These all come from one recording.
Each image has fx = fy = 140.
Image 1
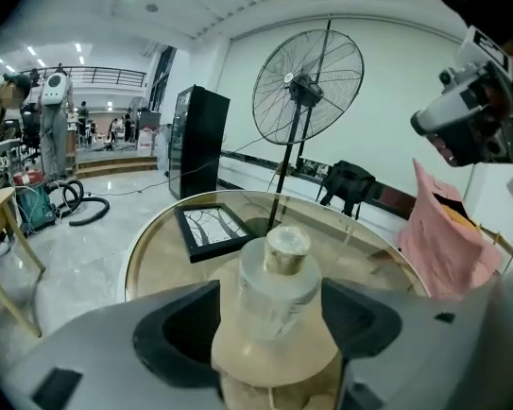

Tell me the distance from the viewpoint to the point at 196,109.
Approx. 1.08 m
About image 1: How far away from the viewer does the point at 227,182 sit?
Approx. 2.05 m
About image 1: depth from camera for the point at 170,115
Approx. 2.98 m
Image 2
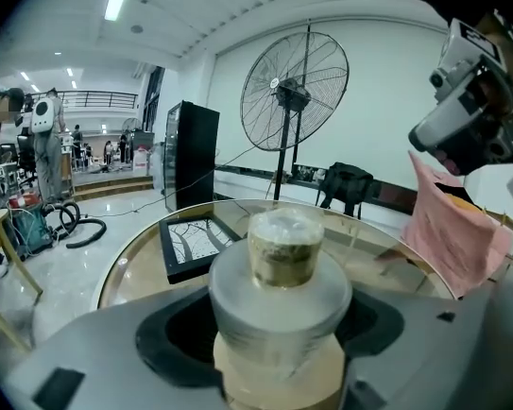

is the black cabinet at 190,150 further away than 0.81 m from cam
Yes
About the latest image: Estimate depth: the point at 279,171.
Approx. 0.93 m
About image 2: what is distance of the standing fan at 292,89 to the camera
Approx. 0.70 m
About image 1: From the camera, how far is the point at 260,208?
Approx. 0.52 m
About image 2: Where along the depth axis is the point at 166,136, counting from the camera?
Approx. 1.27 m
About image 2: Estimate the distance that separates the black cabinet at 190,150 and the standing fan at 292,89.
Approx. 0.97 m
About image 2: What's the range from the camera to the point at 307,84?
Approx. 0.68 m
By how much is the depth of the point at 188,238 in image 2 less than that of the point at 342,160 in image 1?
1.07 m
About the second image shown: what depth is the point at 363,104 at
Approx. 1.00 m
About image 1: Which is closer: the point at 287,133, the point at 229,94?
The point at 287,133
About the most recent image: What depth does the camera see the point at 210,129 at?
Approx. 1.29 m
